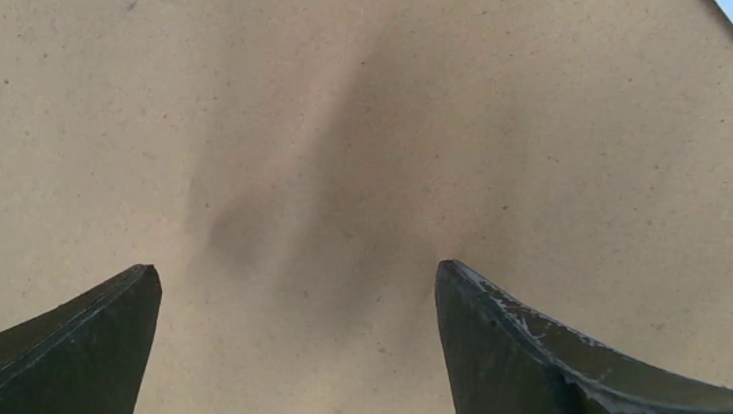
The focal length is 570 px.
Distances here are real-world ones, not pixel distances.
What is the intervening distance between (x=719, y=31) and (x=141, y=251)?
0.16 meters

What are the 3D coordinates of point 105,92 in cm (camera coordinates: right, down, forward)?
(-7.3, -3.2, 15.3)

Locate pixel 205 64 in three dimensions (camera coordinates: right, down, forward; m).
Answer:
(-0.043, -0.038, 0.147)

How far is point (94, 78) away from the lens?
151 mm

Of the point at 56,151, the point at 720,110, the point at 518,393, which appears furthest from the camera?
the point at 56,151

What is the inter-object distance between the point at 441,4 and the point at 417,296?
8.1 cm

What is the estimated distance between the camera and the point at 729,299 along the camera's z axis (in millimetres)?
159

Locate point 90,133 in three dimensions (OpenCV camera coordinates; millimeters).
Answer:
(-79, -21, 158)

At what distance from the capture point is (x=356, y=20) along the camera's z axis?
139mm

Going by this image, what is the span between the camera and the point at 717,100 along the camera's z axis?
13.9 centimetres

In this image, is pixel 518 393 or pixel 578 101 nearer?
pixel 518 393

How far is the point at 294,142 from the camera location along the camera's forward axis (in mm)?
153

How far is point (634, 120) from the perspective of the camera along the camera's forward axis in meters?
0.14

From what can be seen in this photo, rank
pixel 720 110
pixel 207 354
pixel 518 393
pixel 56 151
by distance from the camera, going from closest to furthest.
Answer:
pixel 518 393, pixel 720 110, pixel 56 151, pixel 207 354

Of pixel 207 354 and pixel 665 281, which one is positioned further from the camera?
pixel 207 354

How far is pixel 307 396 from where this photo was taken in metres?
0.19

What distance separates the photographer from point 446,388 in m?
0.18

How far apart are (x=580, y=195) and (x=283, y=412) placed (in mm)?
115

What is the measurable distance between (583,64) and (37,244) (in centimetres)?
16.7

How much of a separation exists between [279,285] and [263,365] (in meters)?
0.03

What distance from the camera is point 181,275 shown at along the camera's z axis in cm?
17.3

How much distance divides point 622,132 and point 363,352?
0.10 meters
